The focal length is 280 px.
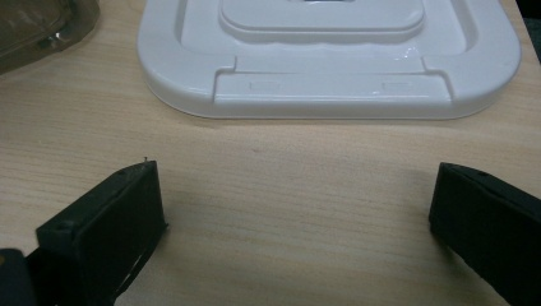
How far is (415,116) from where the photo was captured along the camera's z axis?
0.368 ft

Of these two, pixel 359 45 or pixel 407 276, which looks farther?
pixel 359 45

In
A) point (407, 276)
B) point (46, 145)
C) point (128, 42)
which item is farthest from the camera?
point (128, 42)

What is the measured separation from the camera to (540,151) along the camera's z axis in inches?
4.28

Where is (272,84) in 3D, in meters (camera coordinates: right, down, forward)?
(0.001, -0.027, 0.110)

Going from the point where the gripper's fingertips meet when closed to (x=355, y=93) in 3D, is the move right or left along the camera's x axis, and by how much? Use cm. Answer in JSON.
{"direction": "right", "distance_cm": 2.4}

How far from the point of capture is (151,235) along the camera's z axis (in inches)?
2.98

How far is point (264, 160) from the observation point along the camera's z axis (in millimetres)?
107

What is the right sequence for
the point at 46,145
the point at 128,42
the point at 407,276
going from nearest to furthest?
the point at 407,276 < the point at 46,145 < the point at 128,42

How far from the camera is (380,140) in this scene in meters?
0.111

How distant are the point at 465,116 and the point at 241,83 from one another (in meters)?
0.094

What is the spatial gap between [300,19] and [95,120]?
3.90 inches

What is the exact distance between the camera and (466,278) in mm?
87

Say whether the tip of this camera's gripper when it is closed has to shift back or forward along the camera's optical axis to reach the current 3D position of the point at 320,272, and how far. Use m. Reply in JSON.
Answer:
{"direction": "back", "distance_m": 0.024}

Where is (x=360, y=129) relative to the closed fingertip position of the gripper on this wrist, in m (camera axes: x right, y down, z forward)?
(0.028, -0.016, 0.001)

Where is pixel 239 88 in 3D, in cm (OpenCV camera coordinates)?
(-1.2, -2.5, 10.9)

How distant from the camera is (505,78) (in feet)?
0.355

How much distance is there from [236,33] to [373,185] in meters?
0.088

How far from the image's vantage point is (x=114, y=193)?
2.47 inches

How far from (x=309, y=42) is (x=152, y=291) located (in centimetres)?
11.5

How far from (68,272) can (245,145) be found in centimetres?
6.9

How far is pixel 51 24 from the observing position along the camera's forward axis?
135 millimetres

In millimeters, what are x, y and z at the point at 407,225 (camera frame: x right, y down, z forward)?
(47, 25, 95)

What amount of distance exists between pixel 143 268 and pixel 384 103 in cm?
10.4

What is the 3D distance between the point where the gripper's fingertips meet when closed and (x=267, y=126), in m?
0.020

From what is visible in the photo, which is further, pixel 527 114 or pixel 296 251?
pixel 527 114

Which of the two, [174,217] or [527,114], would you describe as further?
[527,114]
